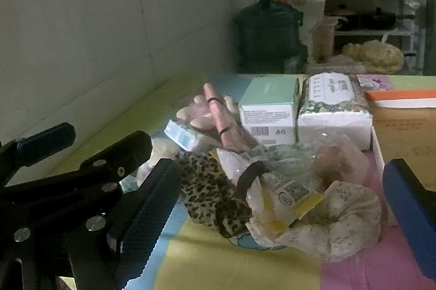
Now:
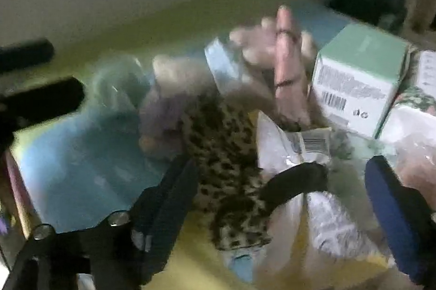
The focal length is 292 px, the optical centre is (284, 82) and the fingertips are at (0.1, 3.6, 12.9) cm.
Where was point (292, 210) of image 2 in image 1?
[255, 187]
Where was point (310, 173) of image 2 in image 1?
[257, 166]
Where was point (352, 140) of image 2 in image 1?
[281, 148]
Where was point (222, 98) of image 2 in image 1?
[190, 152]
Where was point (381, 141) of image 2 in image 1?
[300, 142]
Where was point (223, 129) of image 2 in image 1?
[198, 168]
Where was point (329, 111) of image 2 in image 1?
[260, 139]
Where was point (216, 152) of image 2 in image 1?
[200, 182]
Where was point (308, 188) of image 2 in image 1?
[259, 173]
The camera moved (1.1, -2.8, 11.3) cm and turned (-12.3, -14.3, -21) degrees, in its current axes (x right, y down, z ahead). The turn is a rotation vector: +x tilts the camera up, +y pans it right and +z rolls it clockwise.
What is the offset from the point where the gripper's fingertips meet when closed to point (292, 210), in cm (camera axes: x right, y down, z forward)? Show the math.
Match in image 1: (255, 187)
Lens distortion: significant, but it mostly cancels in the depth
With the camera's turn undone = (255, 187) rotated by (12.3, 14.3, 21) degrees = (304, 118)
Shift in y = 118 − 210 = -92 px
Pixels from centre = 118 − 82 = 36 px
Depth = (focal length × move down − pixels from centre × move ahead) / shift = (292 × (-2.8) − 36 × 11.3) / (-92) = (-817.6 − 406.8) / (-92) = -1224.4 / (-92) = 13.3 cm
Right of the camera ≈ 0.4 cm
Down from the camera ≈ 6.3 cm
Offset = (right, down, depth) − fingertips = (0.4, 6.3, 13.3) − (0.1, 3.6, 12.9) = (0.3, 2.7, 0.4) cm
Is that point where the fingertips would close? no
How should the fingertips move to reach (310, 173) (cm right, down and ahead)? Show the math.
Match in image 1: (257, 166)
Lens distortion: small
With the camera's turn undone = (257, 166) rotated by (12.3, 14.3, 21) degrees = (312, 101)
Shift in y = 101 − 173 = -72 px
Pixels from centre = 101 − 82 = 19 px
Depth = (focal length × move down − pixels from centre × move ahead) / shift = (292 × (-2.8) − 19 × 11.3) / (-72) = (-817.6 − 214.7) / (-72) = -1032.3 / (-72) = 14.3 cm
Right of the camera = (x − centre x) × depth / focal length = (310 − 284) × 14.3 / 292 = 1.3 cm
Down from the camera = (y − centre y) × depth / focal length = (173 − 82) × 14.3 / 292 = 4.5 cm
Offset = (right, down, depth) − fingertips = (1.3, 4.5, 14.3) − (0.1, 3.6, 12.9) = (1.2, 0.9, 1.4) cm
Is that point where the fingertips would close? maybe
